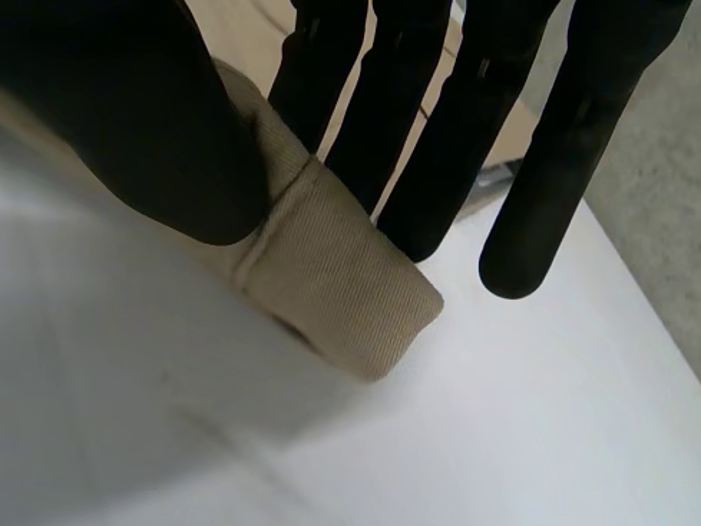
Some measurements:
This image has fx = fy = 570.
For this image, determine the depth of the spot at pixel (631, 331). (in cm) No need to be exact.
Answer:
Approx. 45cm.
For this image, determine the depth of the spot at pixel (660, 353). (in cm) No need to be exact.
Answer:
Approx. 47cm.
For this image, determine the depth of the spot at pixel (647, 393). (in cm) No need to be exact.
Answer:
Approx. 41cm.
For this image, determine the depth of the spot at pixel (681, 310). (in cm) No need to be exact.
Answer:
Approx. 52cm.
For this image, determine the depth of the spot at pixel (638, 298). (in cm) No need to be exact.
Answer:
Approx. 50cm.
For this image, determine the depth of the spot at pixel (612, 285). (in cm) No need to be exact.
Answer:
Approx. 48cm.
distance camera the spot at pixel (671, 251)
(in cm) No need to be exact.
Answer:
Approx. 52cm.
